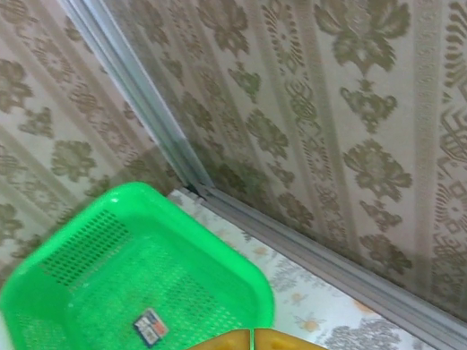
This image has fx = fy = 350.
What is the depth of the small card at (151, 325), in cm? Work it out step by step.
True span ≈ 3.4 cm
Opposite edges: (140, 334), (160, 319)
Apparent span = √((160 − 140)² + (334 − 319)²) = 25 px
Depth = focal length × true span ÷ apparent span = 350 × 3.4 ÷ 25 = 47.6 cm
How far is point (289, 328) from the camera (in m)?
0.41
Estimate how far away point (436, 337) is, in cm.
36.1
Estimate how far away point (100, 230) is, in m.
0.56
